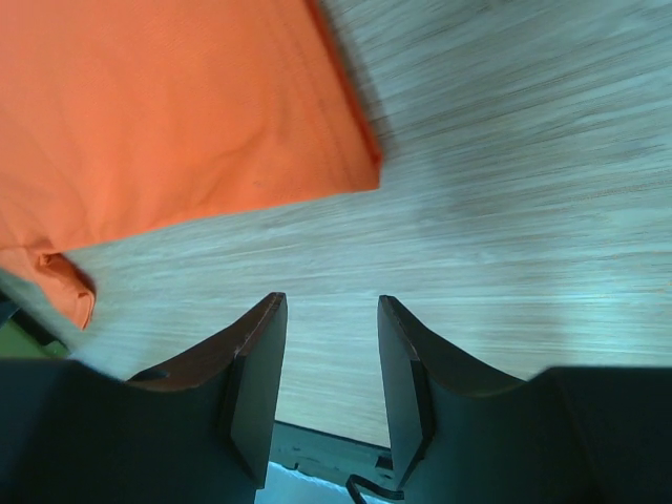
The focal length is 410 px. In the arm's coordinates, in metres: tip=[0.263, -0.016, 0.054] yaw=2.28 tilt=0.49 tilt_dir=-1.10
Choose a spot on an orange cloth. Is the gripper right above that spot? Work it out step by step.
Orange cloth: at (152, 114)
Spot straight below the gripper: (379, 229)
Offset right in the image ≈ -0.118 m
Offset up in the image ≈ 0.028 m
Image right, in the arm's axes = (cos(yaw), sin(yaw)) = (cos(2.28), sin(2.28)) = (-0.651, 0.759)
Image up, in the arm's axes = (-sin(yaw), cos(yaw)) = (-0.759, -0.651)
Move = offset right × image right + offset up × image up = -0.118 × (-0.651, 0.759) + 0.028 × (-0.759, -0.651) = (0.056, -0.108) m
Target = tip + move = (0.263, -0.016) + (0.056, -0.108) = (0.319, -0.124) m
Distance to move = √(0.056² + (-0.108)²) = 0.122 m
Lined up (within 0.02 m)? 0.122 ≥ 0.02, so no
